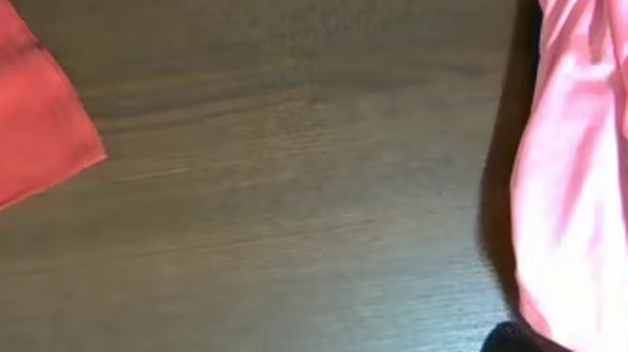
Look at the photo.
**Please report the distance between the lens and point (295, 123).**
About 353 mm.

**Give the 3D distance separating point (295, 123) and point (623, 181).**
About 171 mm.

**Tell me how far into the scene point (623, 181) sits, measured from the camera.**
About 348 mm.

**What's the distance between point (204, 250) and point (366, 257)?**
About 93 mm.

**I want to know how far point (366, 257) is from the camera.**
About 362 mm.

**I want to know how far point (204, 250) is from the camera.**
About 346 mm.

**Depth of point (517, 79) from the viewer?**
About 374 mm.

